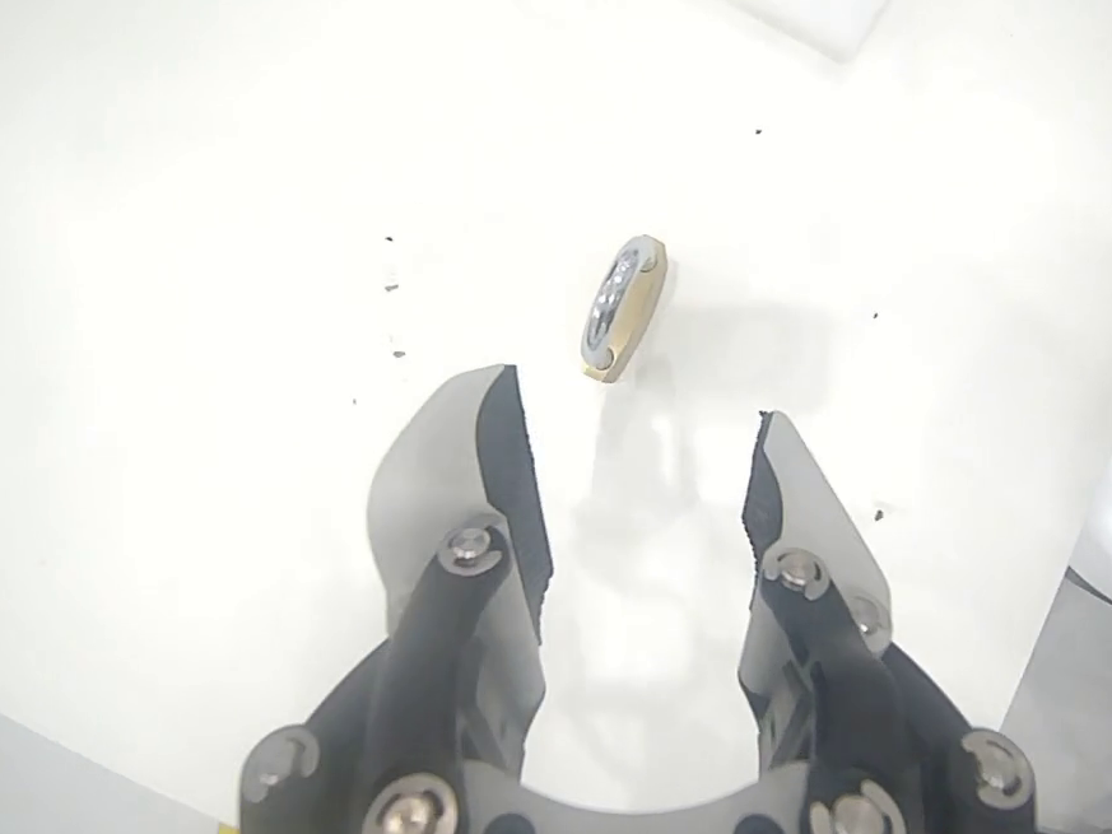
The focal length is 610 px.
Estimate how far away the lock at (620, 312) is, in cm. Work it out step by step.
Real size ≈ 4.2 cm
Edge pixels: (591, 378), (655, 238)
Apparent size = √((655 - 591)² + (378 - 238)²) = 154 px
Distance = focal length · real size / apparent size = 610 · 4.2 / 154 = 16.6 cm
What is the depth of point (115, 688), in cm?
24.2
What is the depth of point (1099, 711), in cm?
83.1
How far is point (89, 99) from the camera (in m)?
0.22
